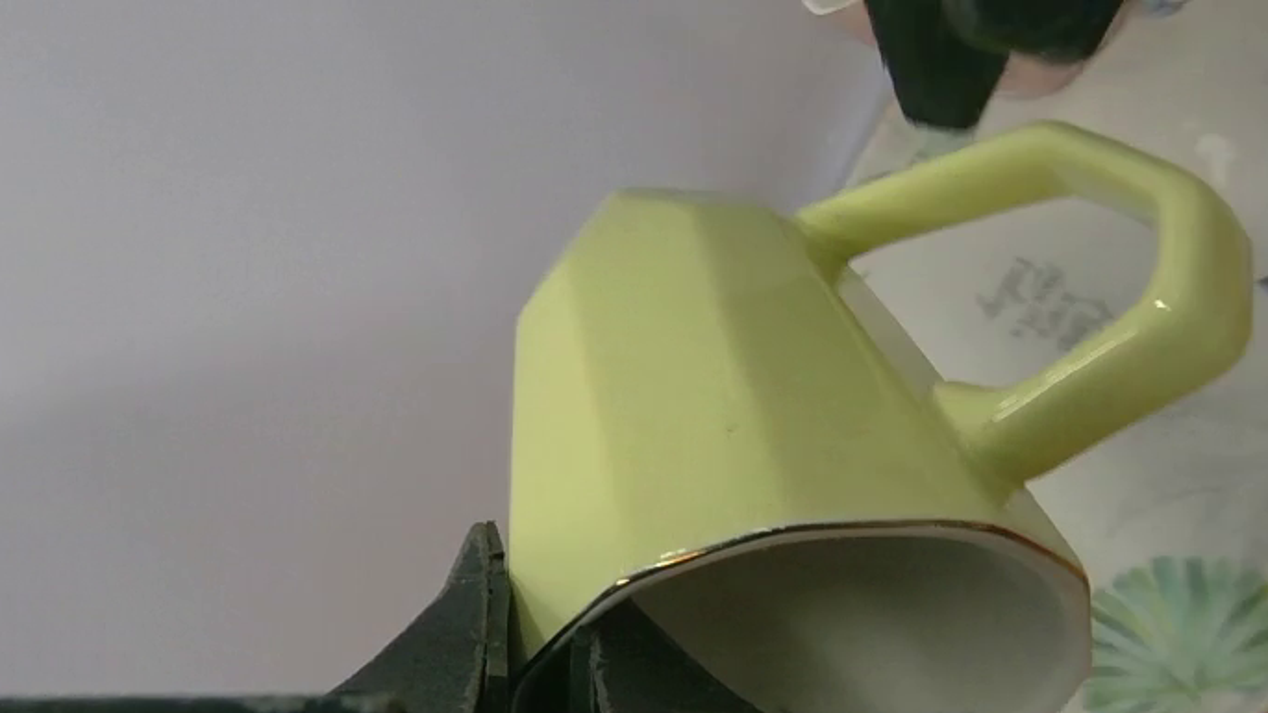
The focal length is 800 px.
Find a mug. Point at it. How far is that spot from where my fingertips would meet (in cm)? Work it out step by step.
Where the fingertips would meet: at (541, 546), depth ≈ 14.9 cm
Mug: at (772, 486), depth ≈ 9.1 cm
Ahead = object depth - fingertip depth = 9.1 - 14.9 = -5.8 cm
Right of the fingertips ≈ 2.7 cm
Down from the fingertips ≈ -1.4 cm
Distance = √(ahead² + right² + down²) = √((-5.8)² + 2.7² + (-1.4)²) = 6.5 cm
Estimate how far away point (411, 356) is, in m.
0.484
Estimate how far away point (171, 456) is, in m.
0.477
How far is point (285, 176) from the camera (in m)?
0.425
